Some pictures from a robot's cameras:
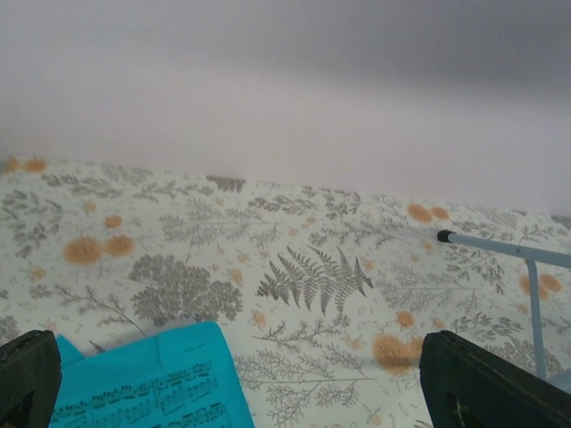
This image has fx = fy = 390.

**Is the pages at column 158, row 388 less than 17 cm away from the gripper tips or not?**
No.

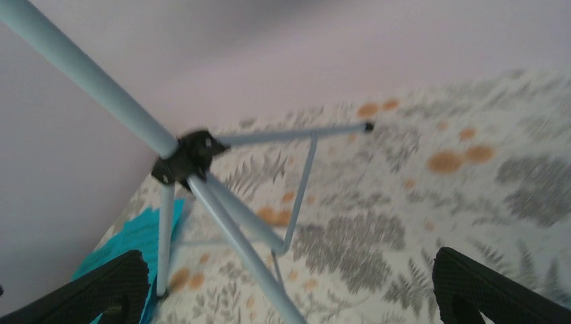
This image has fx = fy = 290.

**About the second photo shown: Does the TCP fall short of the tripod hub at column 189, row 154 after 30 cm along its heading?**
No.

